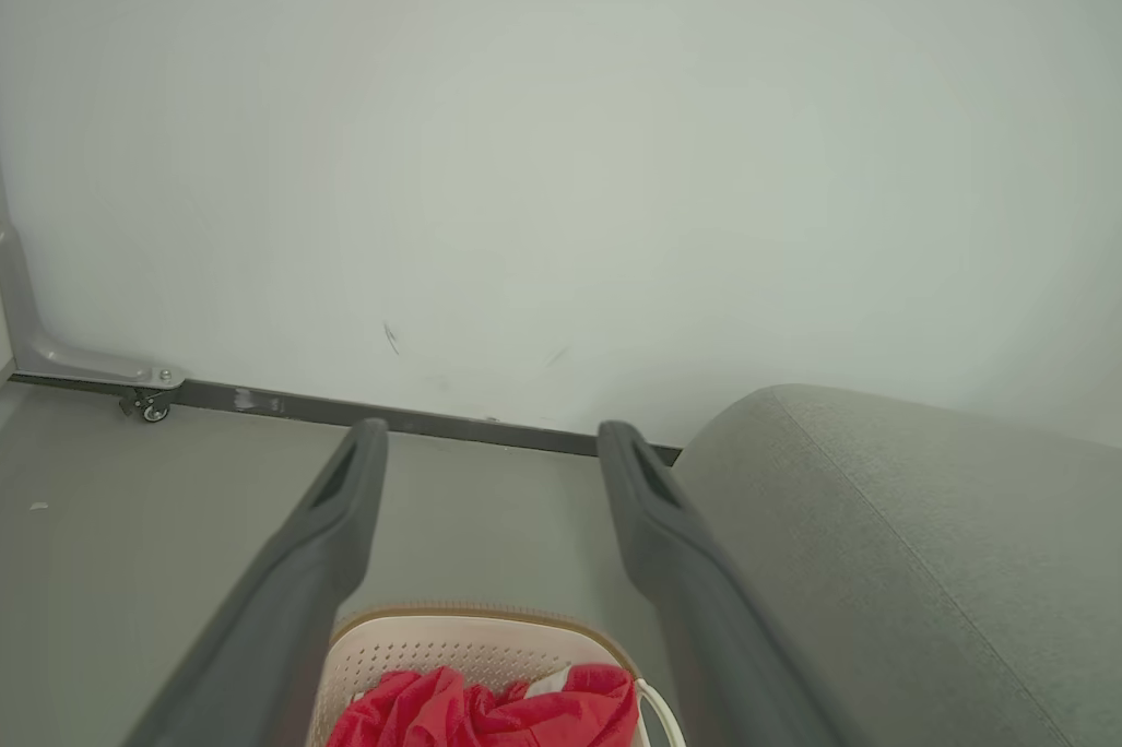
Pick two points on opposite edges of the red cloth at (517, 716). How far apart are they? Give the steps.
Real size ≈ 25.6 cm
Opposite edges: (341, 716), (637, 716)
Apparent size = 637 - 341 = 296 px
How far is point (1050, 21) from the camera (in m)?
0.657
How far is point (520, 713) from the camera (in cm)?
46.2
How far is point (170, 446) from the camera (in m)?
0.757
